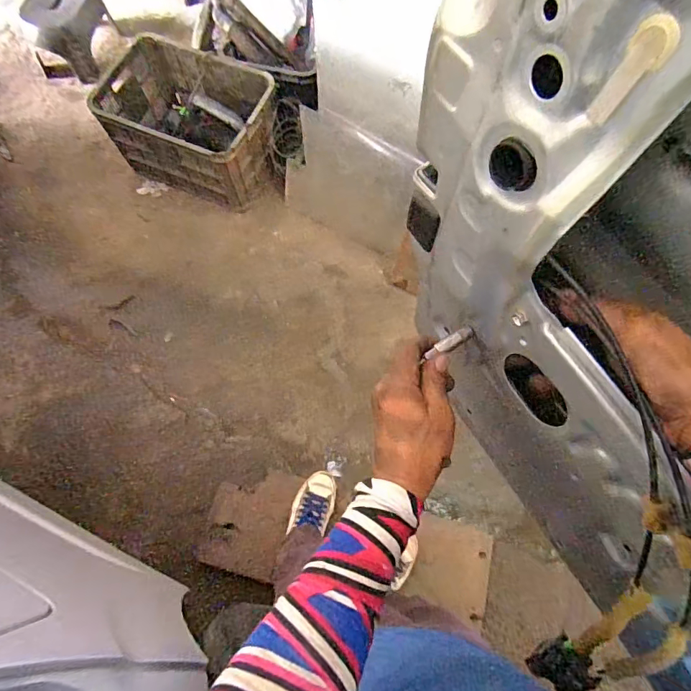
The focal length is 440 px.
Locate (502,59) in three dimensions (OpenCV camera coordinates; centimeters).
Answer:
(8.2, -14.9, 23.0)

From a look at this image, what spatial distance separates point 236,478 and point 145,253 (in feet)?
2.967

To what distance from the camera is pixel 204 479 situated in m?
1.308

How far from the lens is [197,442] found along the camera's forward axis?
135.4cm

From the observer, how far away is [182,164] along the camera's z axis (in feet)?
4.873

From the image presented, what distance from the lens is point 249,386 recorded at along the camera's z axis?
1462 millimetres

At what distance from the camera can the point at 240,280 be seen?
1.592 meters

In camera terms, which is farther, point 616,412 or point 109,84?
point 109,84

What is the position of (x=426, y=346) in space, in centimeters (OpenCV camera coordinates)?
(7.2, 0.1, 39.2)

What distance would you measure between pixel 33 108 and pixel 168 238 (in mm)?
823

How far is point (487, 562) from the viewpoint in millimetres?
1191

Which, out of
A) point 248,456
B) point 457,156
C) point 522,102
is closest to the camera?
point 522,102

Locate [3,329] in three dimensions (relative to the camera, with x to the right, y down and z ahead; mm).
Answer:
(-1090, -51, 1408)

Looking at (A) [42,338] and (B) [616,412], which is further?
(A) [42,338]

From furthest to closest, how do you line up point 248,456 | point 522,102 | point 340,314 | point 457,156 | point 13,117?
1. point 13,117
2. point 340,314
3. point 248,456
4. point 457,156
5. point 522,102

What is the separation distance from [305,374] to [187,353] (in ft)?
1.360

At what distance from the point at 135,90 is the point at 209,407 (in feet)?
3.850

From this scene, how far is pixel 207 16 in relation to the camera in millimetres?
1606

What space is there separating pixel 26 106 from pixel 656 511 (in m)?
2.385

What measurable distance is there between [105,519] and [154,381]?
0.444 meters

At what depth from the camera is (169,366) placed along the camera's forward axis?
148.7 cm

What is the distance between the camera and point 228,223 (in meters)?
1.647

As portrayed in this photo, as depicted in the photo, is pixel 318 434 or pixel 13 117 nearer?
pixel 318 434
